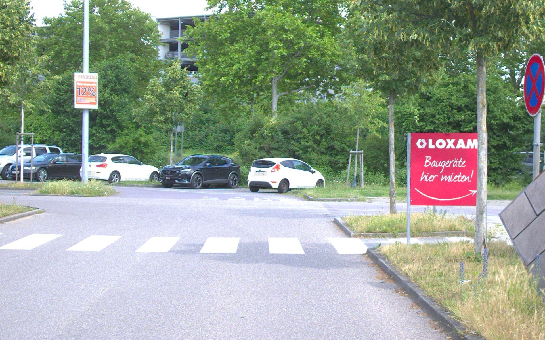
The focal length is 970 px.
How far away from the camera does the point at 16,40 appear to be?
62.9 feet

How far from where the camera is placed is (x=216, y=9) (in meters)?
58.6

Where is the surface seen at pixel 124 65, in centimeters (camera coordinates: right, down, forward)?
(-882, -606, 5875)

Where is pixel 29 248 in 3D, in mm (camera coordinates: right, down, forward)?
(-3537, 1191, 14280)

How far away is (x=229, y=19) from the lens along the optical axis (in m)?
59.8

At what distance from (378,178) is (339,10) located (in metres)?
22.8

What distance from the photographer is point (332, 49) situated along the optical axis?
5590cm

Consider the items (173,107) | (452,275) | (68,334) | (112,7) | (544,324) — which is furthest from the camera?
(112,7)

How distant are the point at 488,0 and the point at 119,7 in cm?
5810

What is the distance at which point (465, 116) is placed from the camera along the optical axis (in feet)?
142

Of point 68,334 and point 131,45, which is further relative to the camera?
point 131,45

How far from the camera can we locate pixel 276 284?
10977 millimetres

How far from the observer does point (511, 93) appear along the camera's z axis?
42.9 metres

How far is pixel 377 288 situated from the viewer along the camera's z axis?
10.8m

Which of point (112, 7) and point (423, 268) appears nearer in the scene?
point (423, 268)

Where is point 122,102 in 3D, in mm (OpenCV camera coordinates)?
(-8592, -3722, 56487)

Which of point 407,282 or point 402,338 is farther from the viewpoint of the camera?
point 407,282

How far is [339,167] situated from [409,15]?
1469 inches

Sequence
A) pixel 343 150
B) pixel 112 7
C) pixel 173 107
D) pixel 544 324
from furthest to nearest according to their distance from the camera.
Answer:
pixel 112 7
pixel 343 150
pixel 173 107
pixel 544 324

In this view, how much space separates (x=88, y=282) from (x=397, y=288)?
11.3 feet

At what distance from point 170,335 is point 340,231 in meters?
10.2

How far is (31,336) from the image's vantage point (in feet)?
25.6

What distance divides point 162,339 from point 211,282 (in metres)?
3.29
